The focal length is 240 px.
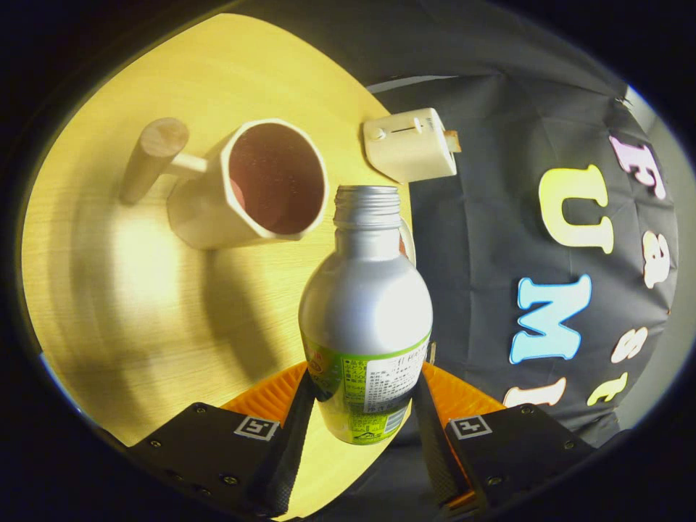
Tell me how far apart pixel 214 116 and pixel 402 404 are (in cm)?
36.1

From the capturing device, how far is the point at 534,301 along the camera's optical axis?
56.1 cm

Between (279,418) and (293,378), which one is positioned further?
(293,378)

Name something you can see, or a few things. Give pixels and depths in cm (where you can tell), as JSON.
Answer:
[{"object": "silver bottle", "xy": [365, 304], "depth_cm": 8.3}, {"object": "wooden table", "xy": [133, 304]}, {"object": "small cream toaster-like box", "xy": [410, 143], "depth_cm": 37.1}, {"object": "wooden handle", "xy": [152, 156]}, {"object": "cream faceted cup", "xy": [257, 188], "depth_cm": 20.6}]

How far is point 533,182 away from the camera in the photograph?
548 millimetres

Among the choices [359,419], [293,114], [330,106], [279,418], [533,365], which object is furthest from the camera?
[533,365]

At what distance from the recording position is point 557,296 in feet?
1.709

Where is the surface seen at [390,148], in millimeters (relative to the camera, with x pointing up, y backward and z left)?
(240, -392, -75)

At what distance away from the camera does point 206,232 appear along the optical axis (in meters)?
0.154

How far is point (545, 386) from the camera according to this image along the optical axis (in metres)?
0.501

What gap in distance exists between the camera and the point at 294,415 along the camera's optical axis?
8.2 cm

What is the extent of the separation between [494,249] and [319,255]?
57.1cm

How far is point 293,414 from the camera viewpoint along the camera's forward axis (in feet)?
0.272

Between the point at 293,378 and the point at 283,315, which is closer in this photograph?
the point at 293,378

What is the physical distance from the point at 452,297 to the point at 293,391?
0.691 m

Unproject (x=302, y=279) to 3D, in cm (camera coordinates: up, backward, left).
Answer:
(-2.7, -29.8, 5.8)

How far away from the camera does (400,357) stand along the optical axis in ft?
0.287

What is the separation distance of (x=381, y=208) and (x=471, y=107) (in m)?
0.941
